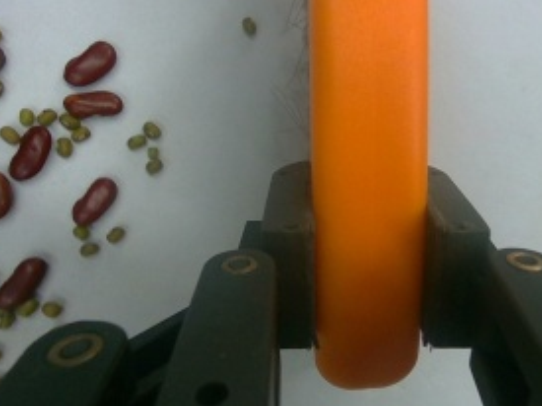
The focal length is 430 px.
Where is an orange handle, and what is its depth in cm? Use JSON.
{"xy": [367, 6], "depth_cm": 7.1}
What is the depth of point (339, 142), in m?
0.075
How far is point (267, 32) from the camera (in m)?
0.148
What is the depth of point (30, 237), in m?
0.122
